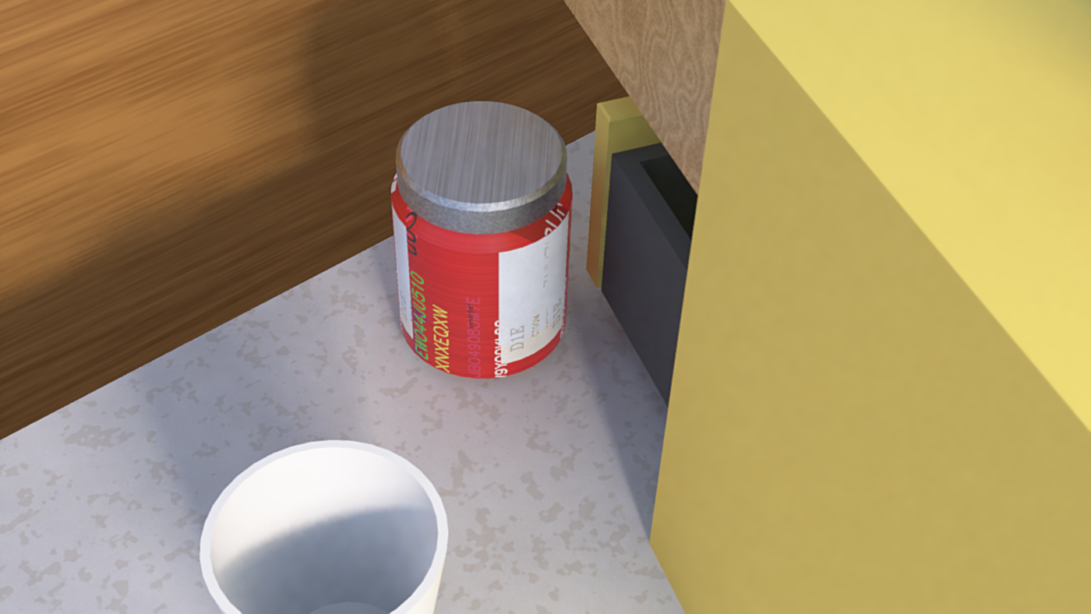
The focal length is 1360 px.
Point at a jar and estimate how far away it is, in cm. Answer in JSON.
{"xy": [481, 238], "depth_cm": 50.0}
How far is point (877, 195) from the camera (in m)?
0.290
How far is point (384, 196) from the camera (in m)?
0.842
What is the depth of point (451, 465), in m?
0.527
